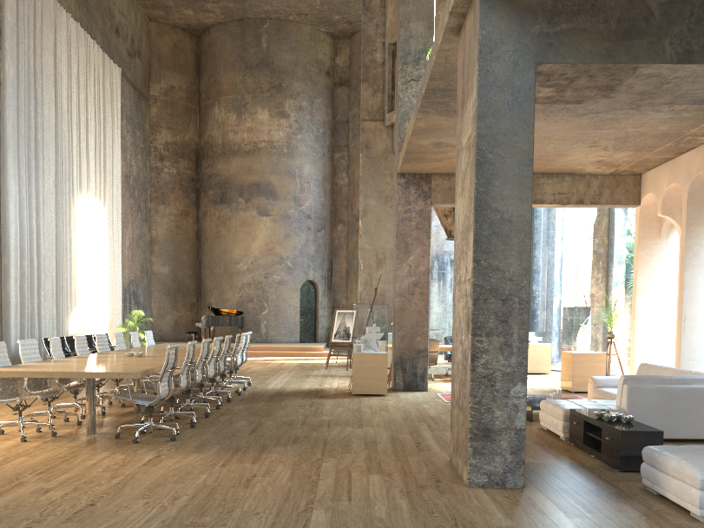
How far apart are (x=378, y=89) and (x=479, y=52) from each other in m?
15.3

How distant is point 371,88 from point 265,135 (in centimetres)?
729

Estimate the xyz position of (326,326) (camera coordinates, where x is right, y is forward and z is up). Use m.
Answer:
(-0.94, 28.44, -2.32)

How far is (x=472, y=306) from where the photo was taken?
595 centimetres

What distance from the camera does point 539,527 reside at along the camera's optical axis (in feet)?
15.5

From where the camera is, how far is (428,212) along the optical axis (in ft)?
45.1

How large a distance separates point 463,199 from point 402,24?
8.17m

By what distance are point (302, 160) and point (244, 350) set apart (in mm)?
14689

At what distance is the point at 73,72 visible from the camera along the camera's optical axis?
64.8ft

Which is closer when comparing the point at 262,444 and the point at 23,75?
the point at 262,444

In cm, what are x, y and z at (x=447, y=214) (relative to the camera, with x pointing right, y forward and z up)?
(279, 2282, 142)

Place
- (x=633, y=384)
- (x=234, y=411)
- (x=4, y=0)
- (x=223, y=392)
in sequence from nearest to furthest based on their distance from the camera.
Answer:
(x=633, y=384) < (x=234, y=411) < (x=223, y=392) < (x=4, y=0)

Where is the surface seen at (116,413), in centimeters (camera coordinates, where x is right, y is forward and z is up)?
(-315, 997, -199)

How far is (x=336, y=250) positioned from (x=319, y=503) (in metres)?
24.0

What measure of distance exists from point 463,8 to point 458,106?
83cm

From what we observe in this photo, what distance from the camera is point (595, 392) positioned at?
1062cm

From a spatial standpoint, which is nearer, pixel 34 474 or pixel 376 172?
pixel 34 474

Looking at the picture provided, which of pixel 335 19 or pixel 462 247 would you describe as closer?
pixel 462 247

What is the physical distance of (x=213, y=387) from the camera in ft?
38.2

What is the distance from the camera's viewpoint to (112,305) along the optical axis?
73.1ft

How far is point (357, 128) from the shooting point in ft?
94.2

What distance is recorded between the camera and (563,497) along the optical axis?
5.57 metres

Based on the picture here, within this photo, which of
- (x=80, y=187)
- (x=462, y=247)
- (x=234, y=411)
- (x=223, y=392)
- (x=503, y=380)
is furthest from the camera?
(x=80, y=187)
